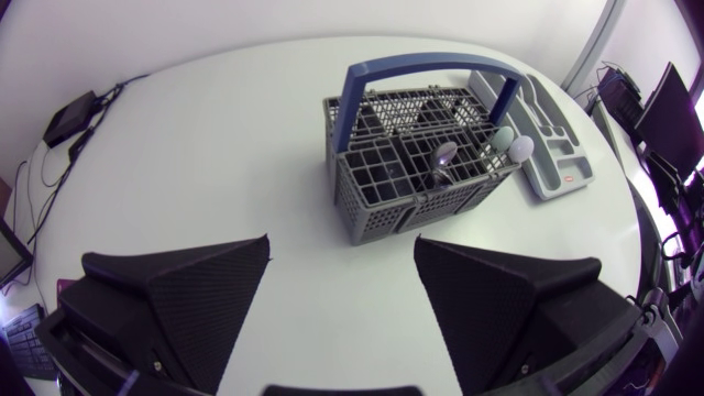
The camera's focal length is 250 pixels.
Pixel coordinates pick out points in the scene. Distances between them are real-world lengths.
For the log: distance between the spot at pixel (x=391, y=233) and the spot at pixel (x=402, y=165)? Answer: ~110 millimeters
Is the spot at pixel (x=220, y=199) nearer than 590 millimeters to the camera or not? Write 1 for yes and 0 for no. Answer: 1
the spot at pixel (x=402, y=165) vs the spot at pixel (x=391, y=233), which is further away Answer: the spot at pixel (x=391, y=233)
